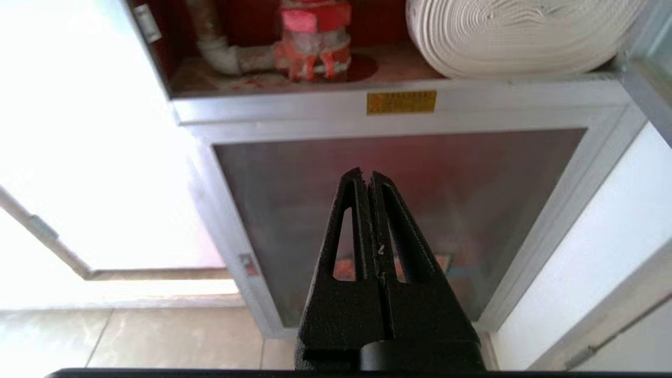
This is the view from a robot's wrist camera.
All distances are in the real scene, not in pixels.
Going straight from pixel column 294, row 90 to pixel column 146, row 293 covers 43.8 inches.
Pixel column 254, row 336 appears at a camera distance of 47.3 inches.
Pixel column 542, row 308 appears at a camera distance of 30.3 inches.
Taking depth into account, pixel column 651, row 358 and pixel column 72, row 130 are 46.3 inches apart.
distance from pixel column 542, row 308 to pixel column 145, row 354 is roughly 48.6 inches
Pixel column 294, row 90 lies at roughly 18.3 inches from the camera.
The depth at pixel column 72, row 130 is 30.0 inches.
